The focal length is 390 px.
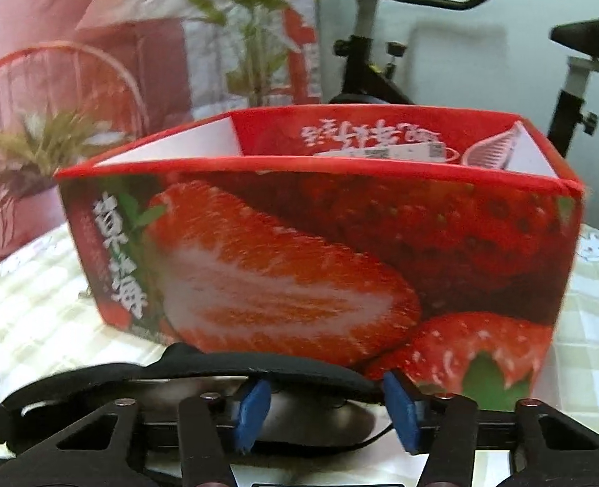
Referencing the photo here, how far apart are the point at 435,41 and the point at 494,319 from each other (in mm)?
1236

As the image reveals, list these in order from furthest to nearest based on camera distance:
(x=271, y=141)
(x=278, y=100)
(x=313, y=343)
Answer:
(x=278, y=100), (x=271, y=141), (x=313, y=343)

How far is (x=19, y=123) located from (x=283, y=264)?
60.1 cm

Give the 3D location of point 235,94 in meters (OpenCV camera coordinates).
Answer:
(-0.146, -0.336, 0.829)

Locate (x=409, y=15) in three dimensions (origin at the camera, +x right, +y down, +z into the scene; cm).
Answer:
(34.8, -78.0, 112.5)

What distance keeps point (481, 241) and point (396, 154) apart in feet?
0.78

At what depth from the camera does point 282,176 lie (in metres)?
0.16

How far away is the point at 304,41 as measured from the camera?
92.2 cm

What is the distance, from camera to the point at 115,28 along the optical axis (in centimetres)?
57.9

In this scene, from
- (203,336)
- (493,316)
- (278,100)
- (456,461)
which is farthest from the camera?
(278,100)

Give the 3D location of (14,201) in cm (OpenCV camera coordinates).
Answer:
(-47.9, -8.5, 52.7)

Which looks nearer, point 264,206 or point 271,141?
point 264,206

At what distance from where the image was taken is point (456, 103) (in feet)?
3.71

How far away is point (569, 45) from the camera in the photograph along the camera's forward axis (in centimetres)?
63.2

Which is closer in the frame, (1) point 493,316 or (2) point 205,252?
(1) point 493,316

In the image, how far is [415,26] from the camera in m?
1.13

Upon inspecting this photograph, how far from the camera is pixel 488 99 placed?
1.06 m

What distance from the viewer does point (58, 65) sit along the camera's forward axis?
52.5 cm

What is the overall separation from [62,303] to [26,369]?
0.09 metres

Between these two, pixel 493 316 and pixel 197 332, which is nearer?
pixel 493 316

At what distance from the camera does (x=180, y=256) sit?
206 mm

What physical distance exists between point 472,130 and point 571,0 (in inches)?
38.36

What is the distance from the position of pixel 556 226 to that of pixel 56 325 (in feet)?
1.20
